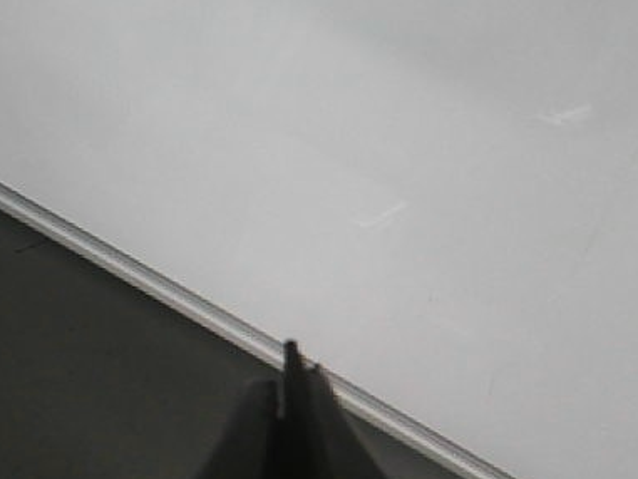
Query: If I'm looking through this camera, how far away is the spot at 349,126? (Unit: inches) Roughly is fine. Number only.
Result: 15
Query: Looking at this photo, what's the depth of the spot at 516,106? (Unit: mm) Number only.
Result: 358
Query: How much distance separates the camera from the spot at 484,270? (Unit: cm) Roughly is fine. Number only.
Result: 40
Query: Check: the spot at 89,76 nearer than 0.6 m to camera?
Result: yes
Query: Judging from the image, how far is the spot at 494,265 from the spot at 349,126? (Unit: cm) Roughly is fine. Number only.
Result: 10
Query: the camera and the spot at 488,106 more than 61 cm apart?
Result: no
